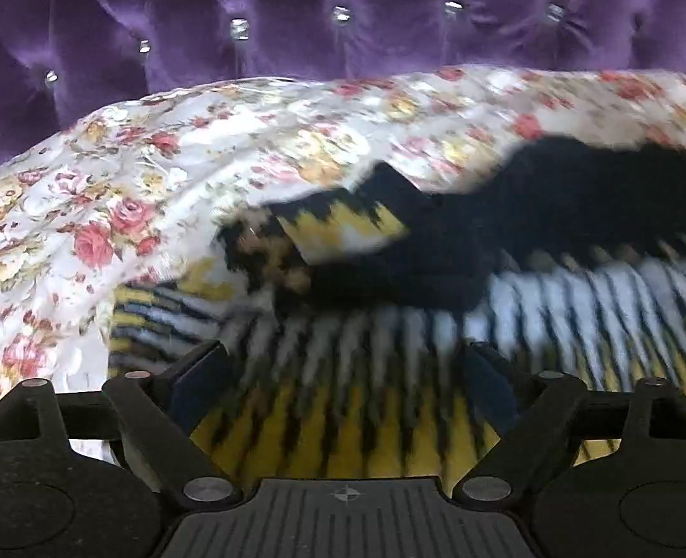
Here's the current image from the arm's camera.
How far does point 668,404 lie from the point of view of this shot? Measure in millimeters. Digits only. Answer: 78
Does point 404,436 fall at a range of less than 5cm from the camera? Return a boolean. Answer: false
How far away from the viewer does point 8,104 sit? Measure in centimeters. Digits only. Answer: 33.7
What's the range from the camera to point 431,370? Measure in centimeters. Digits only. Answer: 14.5
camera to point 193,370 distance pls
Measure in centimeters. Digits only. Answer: 11.2
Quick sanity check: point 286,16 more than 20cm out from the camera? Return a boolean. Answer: true
